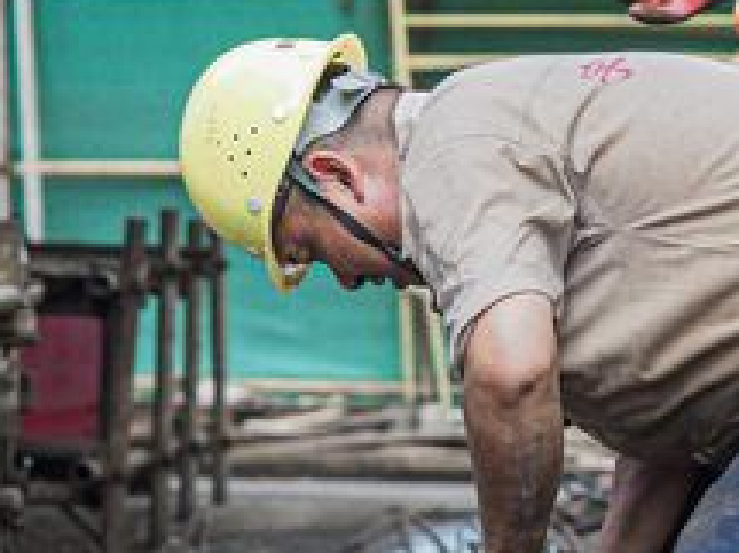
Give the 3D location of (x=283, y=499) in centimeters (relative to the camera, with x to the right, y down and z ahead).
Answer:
(-40, 104, 1223)

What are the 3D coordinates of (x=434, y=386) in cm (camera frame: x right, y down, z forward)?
(38, 64, 1521)

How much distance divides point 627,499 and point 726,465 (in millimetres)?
287

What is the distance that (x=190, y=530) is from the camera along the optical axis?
33.8 feet

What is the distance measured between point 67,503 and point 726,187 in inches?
232

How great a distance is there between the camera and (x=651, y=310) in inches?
149

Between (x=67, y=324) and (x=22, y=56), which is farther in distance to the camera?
(x=22, y=56)

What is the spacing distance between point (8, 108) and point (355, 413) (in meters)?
3.02

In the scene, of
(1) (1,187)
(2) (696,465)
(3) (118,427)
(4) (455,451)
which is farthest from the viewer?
(1) (1,187)

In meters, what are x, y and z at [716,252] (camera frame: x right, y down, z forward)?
(0.50, -0.03, 3.79)

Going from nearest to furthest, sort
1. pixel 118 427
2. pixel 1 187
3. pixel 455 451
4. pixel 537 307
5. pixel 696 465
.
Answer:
pixel 537 307 < pixel 696 465 < pixel 118 427 < pixel 455 451 < pixel 1 187

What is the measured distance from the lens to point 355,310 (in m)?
15.4

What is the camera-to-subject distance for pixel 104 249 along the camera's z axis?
9219 millimetres

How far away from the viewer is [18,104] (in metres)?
15.3

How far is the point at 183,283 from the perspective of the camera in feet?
34.2

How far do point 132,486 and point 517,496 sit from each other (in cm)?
652

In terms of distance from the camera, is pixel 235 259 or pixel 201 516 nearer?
pixel 201 516

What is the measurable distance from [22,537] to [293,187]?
6.47 m

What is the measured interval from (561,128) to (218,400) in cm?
787

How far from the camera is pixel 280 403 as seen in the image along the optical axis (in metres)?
14.8

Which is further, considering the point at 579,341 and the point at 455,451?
the point at 455,451

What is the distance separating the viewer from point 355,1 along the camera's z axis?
15044 mm

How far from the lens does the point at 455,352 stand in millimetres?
3573
